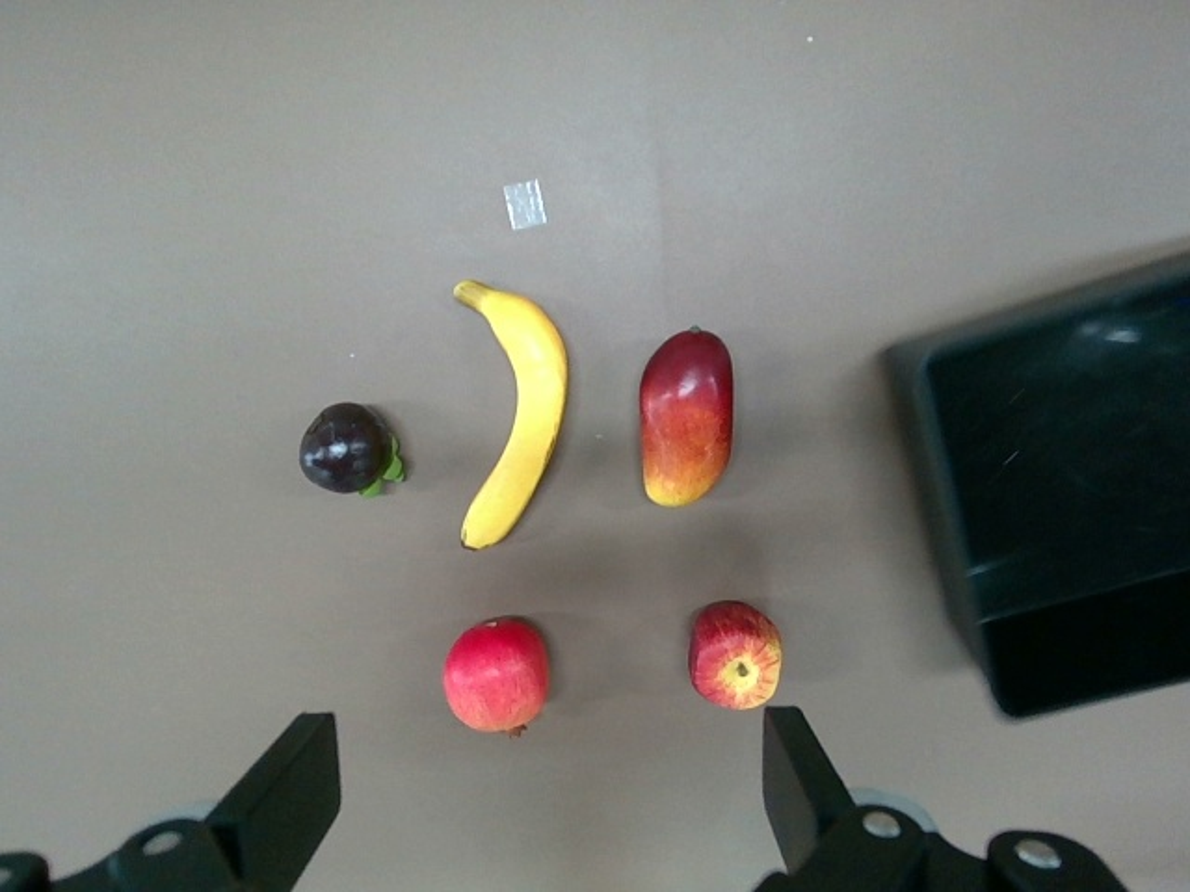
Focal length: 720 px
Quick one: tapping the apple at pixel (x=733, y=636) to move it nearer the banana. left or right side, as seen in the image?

Right

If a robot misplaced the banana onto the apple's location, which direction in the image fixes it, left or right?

Left

